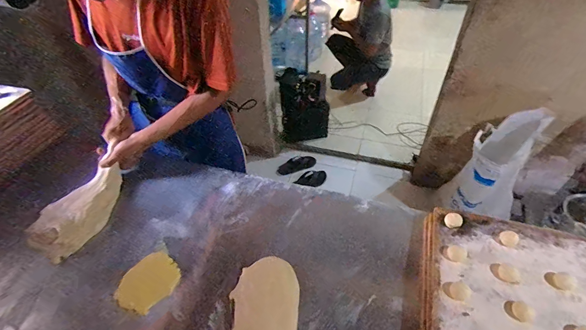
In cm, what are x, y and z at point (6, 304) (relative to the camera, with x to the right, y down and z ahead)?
(-54.6, 26.5, 61.0)

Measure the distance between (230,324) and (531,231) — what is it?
0.62 meters

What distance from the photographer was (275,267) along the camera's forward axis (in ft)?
2.14

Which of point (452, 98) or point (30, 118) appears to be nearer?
point (30, 118)

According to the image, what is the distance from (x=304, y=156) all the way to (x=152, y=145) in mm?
1405

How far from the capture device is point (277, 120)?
7.187 ft

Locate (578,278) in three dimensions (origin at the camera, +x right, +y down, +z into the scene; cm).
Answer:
(52.0, 20.6, 58.2)

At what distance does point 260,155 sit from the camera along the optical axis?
220.2 cm

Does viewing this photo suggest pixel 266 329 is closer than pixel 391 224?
Yes

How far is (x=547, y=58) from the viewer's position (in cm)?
143.9

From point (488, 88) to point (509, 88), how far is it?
90 mm

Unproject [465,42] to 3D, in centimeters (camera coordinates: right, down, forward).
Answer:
(80.7, -57.5, 150.0)

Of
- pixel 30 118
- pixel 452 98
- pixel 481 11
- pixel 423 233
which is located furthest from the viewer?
pixel 452 98

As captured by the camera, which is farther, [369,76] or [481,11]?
[369,76]

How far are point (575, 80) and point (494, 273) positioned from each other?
1.34 meters

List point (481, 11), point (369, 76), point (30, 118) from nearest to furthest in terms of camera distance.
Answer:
point (30, 118) < point (481, 11) < point (369, 76)

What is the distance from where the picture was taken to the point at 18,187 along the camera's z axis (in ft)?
2.46

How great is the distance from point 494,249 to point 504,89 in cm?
125.7

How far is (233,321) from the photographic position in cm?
58.0

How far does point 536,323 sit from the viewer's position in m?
0.53

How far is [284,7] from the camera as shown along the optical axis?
2.22 metres

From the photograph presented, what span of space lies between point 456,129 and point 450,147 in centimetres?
10.5

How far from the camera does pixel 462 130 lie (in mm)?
1716
